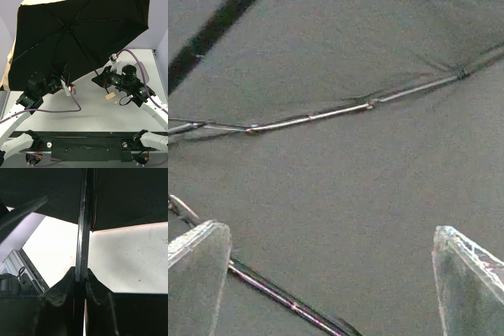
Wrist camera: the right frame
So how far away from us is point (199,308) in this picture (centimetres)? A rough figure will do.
12 cm

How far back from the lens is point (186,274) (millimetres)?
112 mm

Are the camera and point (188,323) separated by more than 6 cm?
yes

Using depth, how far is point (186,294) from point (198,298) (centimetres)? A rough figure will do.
1 cm

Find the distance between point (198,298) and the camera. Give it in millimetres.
122 mm

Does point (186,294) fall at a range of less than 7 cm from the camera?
no

